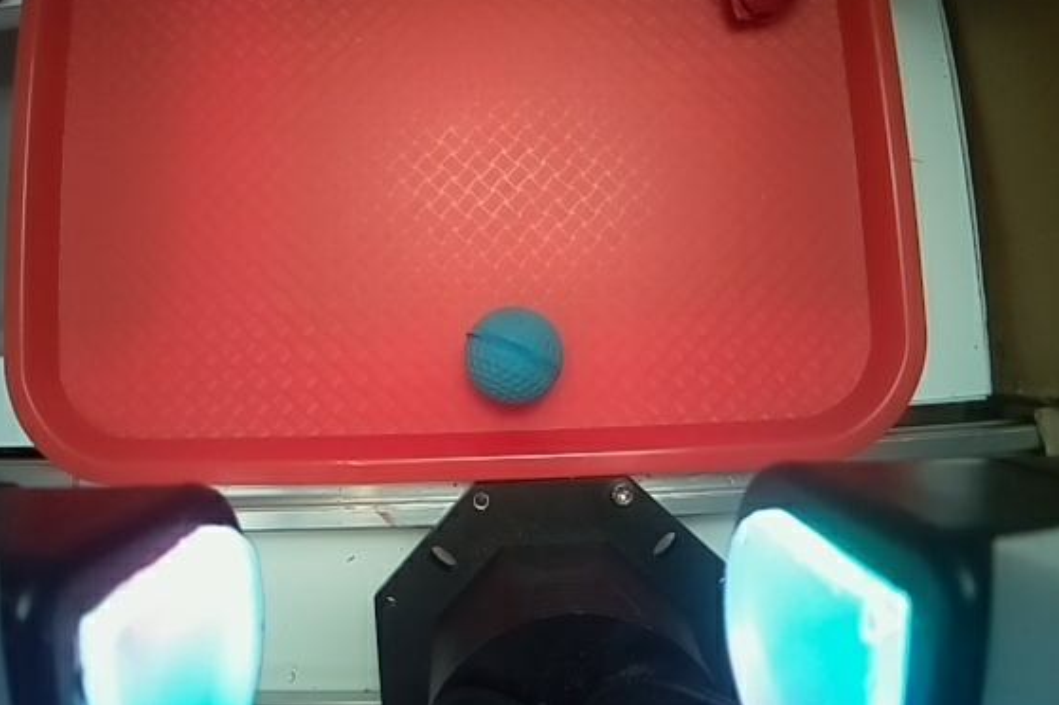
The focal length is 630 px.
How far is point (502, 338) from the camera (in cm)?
27.3
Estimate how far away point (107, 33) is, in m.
0.309
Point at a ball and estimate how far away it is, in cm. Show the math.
Pixel: (516, 353)
Edge pixels: (467, 349), (561, 363)
Apparent span = √((561 − 467)² + (363 − 349)²) = 95 px
True span ≈ 4.2 cm
Depth = focal length × true span ÷ apparent span = 630 × 4.2 ÷ 95 = 27.9 cm
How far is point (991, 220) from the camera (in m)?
0.291
